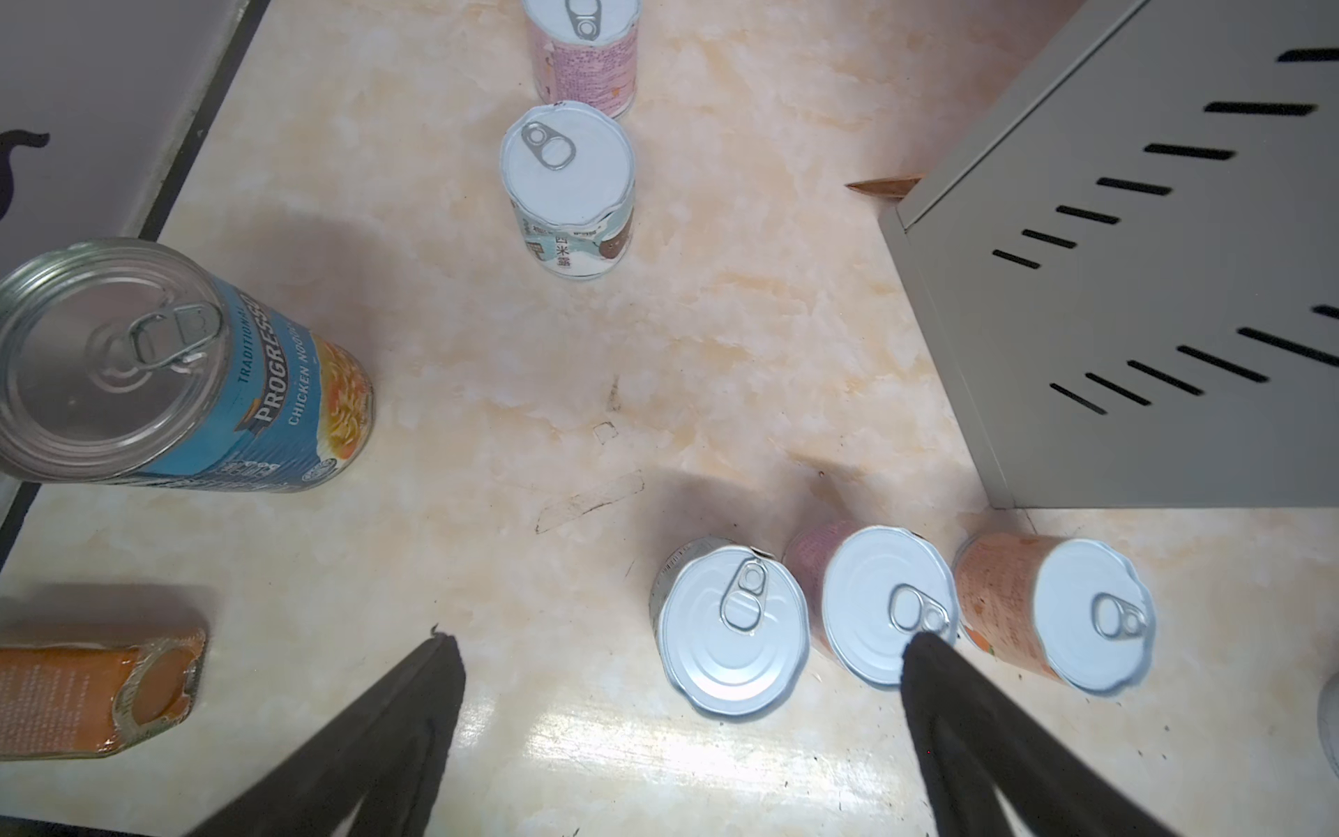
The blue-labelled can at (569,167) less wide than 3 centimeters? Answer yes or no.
no
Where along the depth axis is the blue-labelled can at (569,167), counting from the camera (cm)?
The camera is 26.3 centimeters from the blue-labelled can at (569,167).
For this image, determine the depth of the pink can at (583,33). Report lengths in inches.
I'd estimate 11.1 inches.
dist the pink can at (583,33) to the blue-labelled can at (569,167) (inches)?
Best guess: 3.4 inches.
